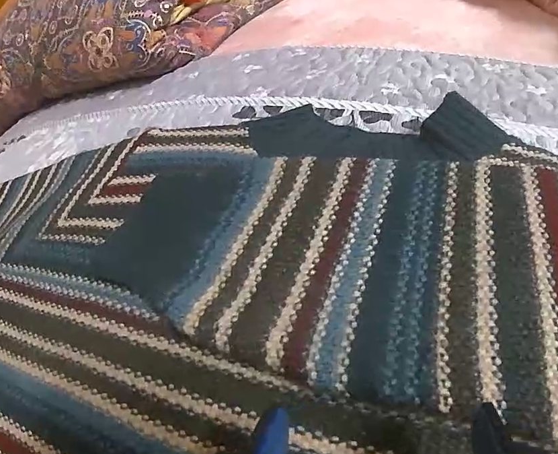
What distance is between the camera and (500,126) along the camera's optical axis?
0.927ft

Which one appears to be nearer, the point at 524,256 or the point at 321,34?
the point at 524,256

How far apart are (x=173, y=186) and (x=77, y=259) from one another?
0.084 meters

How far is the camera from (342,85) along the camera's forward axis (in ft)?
1.235

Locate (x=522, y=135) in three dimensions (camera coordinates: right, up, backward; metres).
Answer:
(0.175, 0.077, -0.267)

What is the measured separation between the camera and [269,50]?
498mm

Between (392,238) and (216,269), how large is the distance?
0.301 ft

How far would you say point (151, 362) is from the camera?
190mm

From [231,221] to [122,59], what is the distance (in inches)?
15.14

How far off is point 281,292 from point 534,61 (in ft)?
1.297

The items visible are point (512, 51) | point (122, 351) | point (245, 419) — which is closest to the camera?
point (245, 419)

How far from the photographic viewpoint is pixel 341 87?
373 mm

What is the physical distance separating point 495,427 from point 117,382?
17.3cm

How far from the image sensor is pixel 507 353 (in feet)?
0.445

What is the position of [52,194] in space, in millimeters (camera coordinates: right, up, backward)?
(-222, 42, -358)

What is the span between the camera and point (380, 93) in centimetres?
35.2

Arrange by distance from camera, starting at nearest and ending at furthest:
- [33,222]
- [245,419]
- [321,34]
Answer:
[245,419] < [33,222] < [321,34]

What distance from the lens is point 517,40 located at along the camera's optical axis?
426mm

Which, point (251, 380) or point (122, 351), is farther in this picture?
point (122, 351)

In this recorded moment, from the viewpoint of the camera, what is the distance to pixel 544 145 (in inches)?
10.10

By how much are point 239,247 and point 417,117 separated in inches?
7.26

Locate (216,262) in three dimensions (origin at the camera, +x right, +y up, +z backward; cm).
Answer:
(-3.3, -1.8, -21.8)

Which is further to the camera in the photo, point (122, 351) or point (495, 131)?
point (495, 131)
